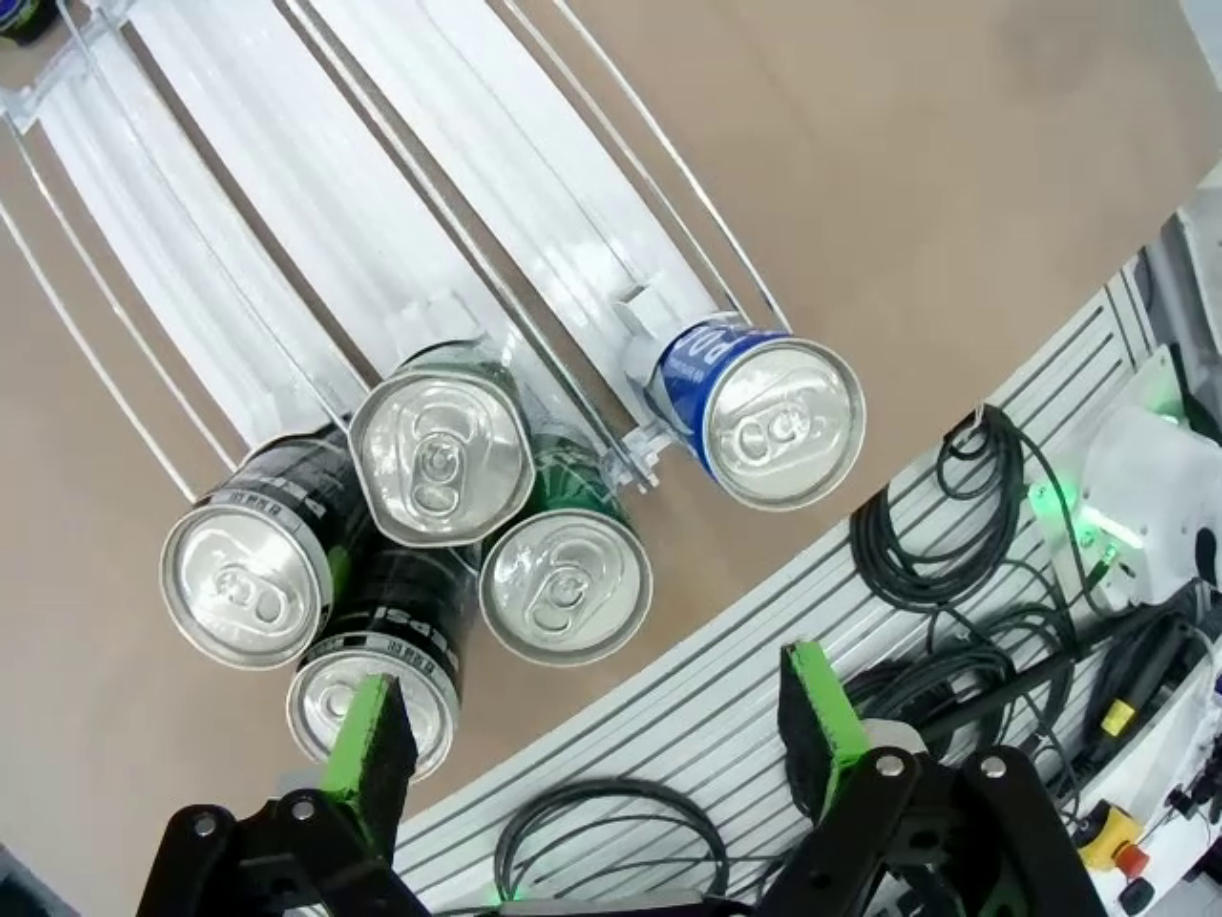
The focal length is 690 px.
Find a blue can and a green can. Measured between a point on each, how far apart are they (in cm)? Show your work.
Blue can: pixel (766, 405), depth ≈ 19.3 cm
Green can: pixel (566, 577), depth ≈ 19.8 cm
Difference across the image ≈ 7.6 cm
Depth difference = 19.8 - 19.3 = 0.5 cm
Straight-line distance = sqrt(difference across the image^2 + depth difference^2) = sqrt(7.6^2 + 0.5^2) = 7.6 cm
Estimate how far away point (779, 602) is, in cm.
53.6
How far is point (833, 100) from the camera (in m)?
0.31
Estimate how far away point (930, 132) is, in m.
0.32
